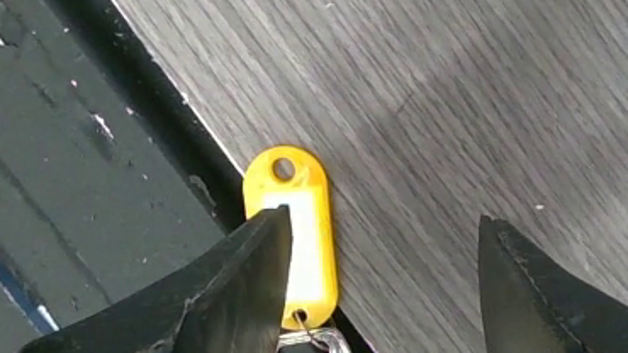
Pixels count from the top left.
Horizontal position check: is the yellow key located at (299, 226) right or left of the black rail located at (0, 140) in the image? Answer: right
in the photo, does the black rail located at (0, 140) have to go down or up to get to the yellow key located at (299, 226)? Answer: down
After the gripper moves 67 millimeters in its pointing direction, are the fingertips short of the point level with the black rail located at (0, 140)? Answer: no
